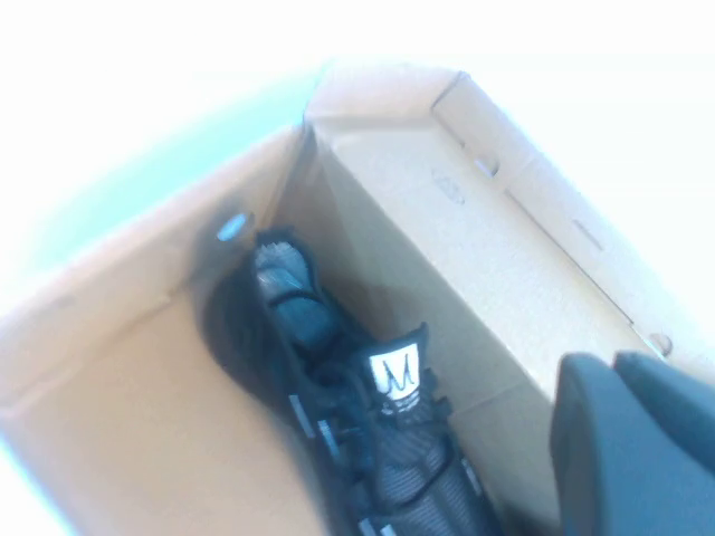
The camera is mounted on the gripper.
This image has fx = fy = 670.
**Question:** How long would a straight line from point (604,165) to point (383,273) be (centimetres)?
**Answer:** Around 21.5 cm

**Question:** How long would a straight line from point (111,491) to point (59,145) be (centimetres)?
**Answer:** Around 25.5 cm

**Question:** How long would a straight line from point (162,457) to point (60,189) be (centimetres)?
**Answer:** Around 21.1 cm

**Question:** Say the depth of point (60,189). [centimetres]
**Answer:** Around 47.1 cm

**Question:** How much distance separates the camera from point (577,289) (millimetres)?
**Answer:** Around 436 mm

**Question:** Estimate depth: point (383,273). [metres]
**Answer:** Around 0.384 m

